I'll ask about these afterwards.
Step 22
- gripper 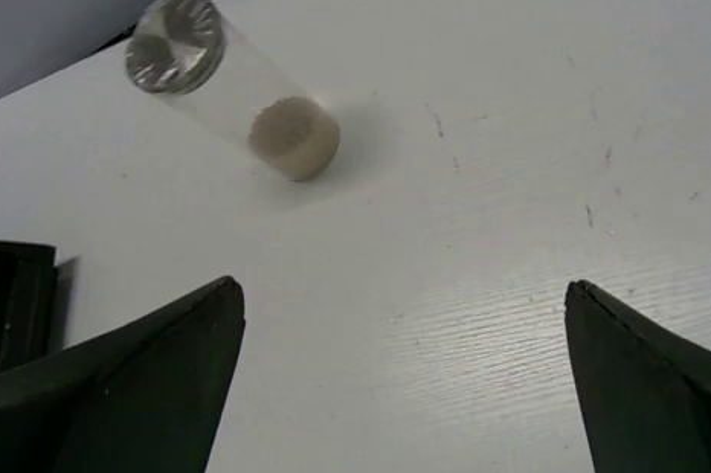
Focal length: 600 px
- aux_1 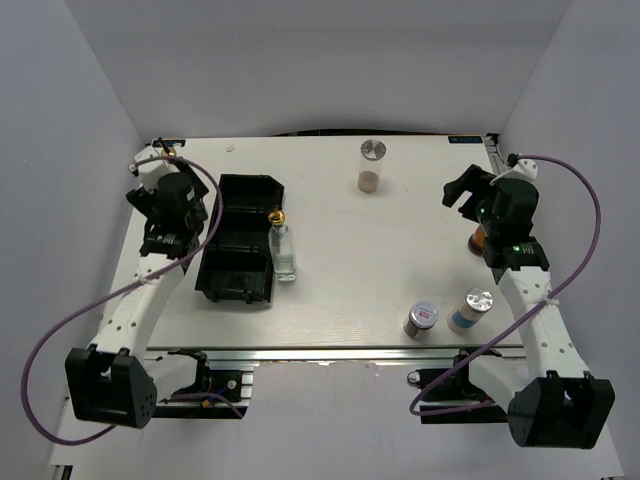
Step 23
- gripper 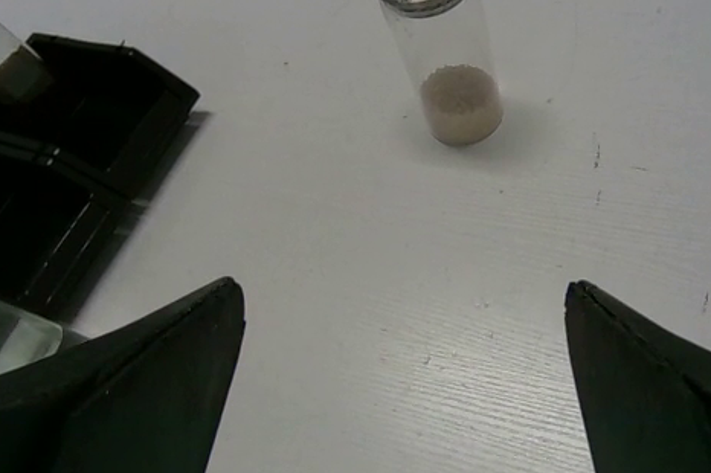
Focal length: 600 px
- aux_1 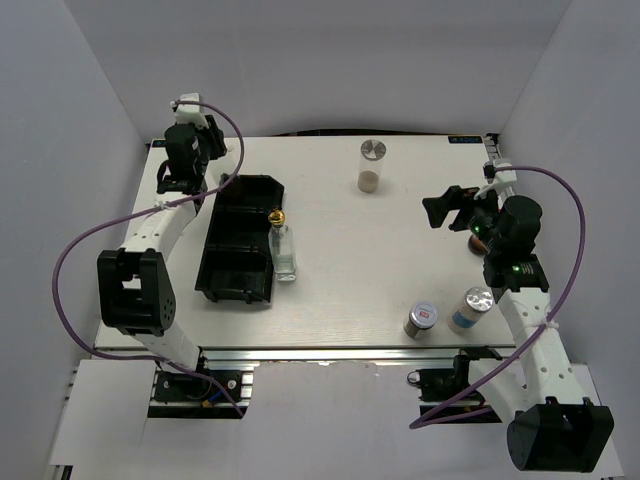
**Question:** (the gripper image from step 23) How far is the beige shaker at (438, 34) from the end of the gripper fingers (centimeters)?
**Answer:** 27.9 cm

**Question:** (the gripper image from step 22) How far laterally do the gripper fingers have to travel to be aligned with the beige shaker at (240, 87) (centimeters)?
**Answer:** 11.6 cm to the left

